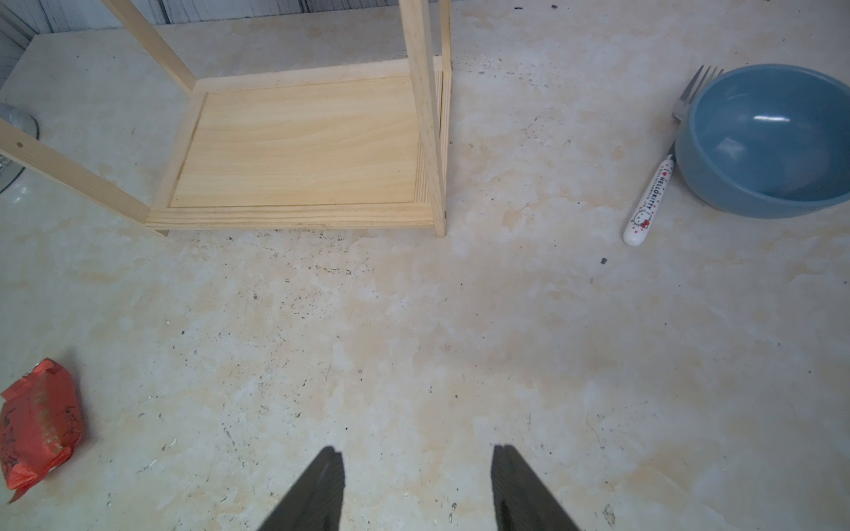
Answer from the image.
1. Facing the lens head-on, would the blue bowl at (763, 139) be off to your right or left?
Left
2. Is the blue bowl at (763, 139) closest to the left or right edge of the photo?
Right
